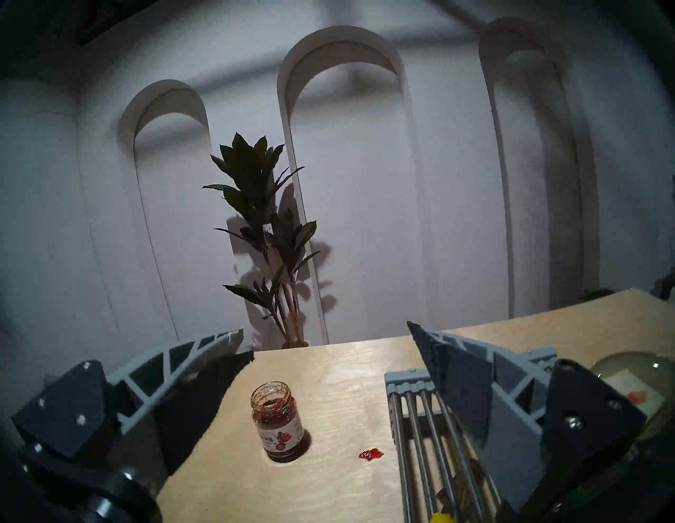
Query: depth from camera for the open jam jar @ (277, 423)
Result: It's roughly 28.3 centimeters from the lens.
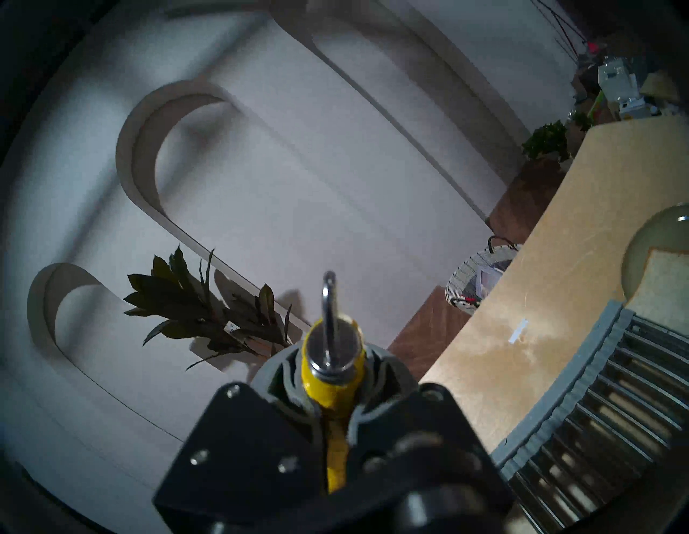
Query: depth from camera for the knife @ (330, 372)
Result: It's roughly 7.8 centimeters from the lens.
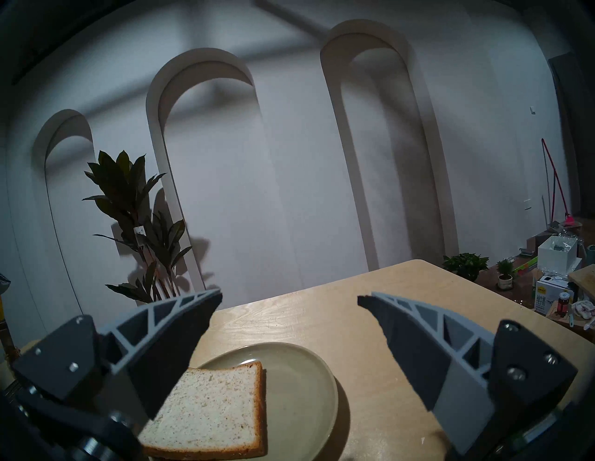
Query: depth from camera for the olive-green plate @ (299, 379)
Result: It's roughly 24.4 centimeters from the lens.
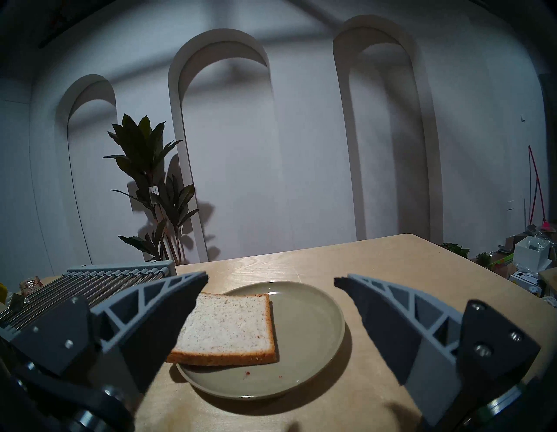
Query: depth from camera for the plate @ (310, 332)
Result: It's roughly 23.9 centimeters from the lens.
